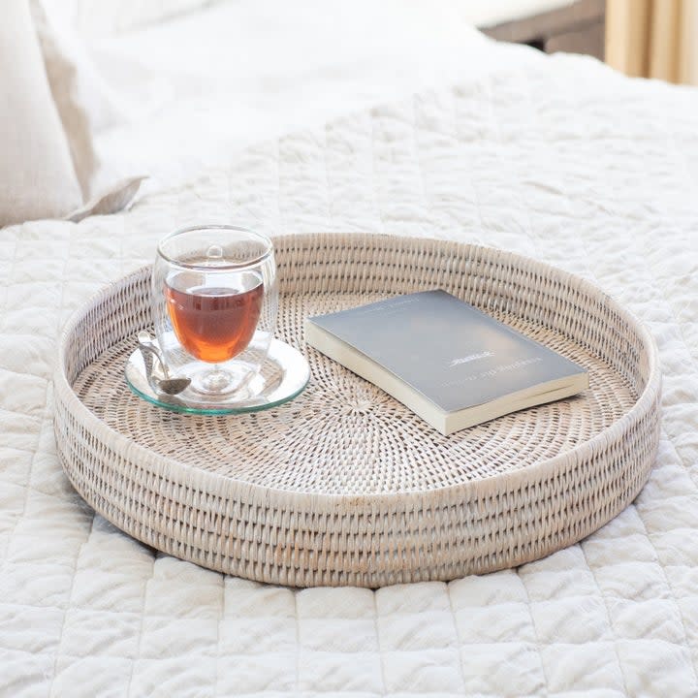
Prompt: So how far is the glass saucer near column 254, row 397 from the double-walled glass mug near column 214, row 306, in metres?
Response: ~0.08 metres

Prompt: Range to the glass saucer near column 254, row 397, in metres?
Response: ~1.29 metres

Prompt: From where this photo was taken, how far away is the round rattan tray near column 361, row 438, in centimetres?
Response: ~127 centimetres

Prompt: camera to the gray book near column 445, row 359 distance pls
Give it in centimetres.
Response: ~133 centimetres

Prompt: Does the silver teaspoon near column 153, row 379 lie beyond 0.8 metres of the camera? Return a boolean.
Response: True

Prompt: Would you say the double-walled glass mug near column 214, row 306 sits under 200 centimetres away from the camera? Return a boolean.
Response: True

